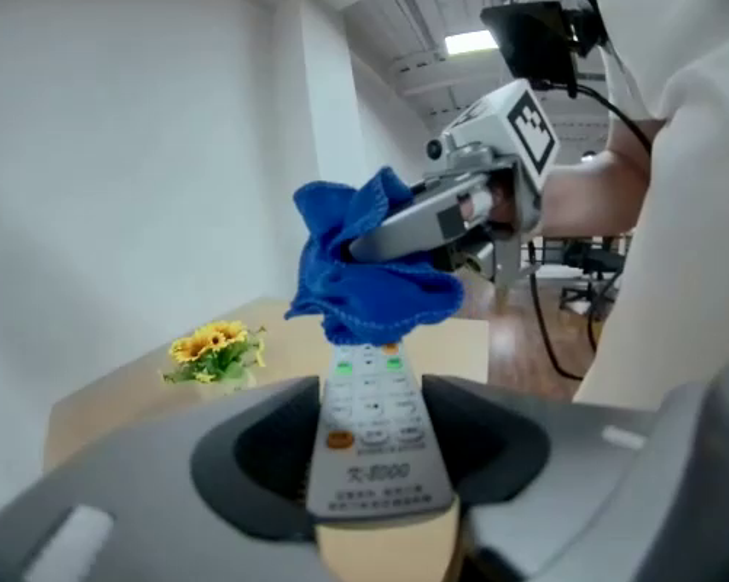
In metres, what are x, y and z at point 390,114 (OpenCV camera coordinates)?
(0.336, -2.121, 2.159)

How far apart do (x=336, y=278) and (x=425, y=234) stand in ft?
0.20

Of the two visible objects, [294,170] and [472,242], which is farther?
[294,170]

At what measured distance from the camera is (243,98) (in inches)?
29.90

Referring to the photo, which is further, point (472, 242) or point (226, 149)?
point (226, 149)

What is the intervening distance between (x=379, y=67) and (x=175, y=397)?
3.28 meters

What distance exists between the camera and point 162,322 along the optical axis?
63.3cm

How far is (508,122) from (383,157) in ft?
7.68

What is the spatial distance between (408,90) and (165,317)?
3344 mm

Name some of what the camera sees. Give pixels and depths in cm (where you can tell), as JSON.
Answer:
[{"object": "remote", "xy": [373, 432]}, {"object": "cloth", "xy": [367, 274], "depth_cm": 14.2}]

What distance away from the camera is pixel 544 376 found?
1115mm

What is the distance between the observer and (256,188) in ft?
3.08

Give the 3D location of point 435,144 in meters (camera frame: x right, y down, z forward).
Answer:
(0.064, -0.128, 0.165)

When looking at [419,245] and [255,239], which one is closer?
[419,245]

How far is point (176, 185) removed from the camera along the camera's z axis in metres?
0.62

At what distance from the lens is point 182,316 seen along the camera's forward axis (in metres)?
0.70

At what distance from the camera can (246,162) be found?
863 millimetres

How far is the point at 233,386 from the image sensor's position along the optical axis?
1.254 feet
